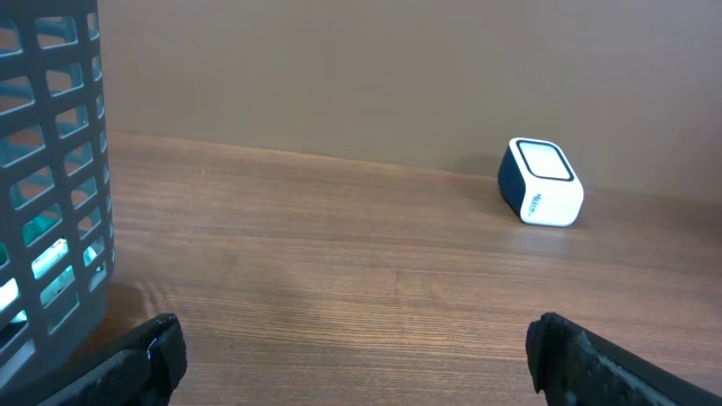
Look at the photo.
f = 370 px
Of the basket and the scanner, the one farther from the camera is the scanner.
For the scanner, the width is 11.8 cm.
